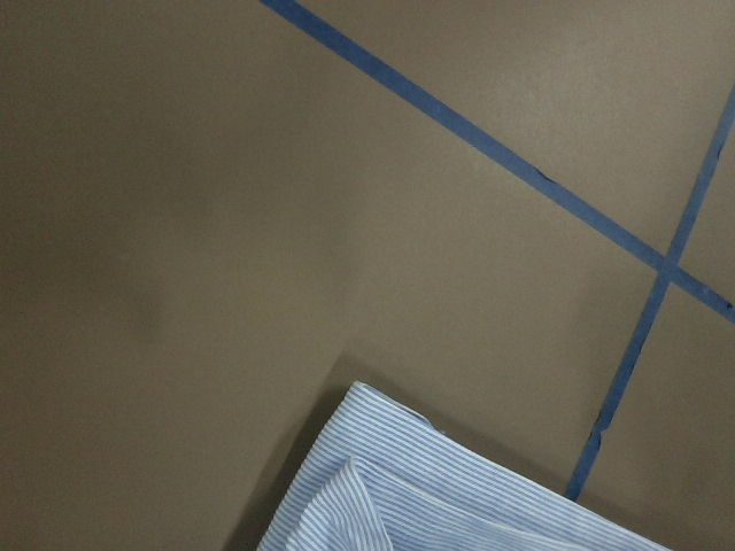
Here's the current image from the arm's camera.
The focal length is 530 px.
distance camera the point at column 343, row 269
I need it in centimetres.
25.7 centimeters
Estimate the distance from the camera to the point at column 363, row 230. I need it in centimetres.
26.0 centimeters
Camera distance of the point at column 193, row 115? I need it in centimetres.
23.3 centimeters
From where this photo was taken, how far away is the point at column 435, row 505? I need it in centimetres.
24.1 centimeters
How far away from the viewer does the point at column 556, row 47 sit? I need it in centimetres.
29.1 centimeters
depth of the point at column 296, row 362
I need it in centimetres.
25.0 centimeters
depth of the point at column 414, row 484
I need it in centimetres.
24.4 centimeters
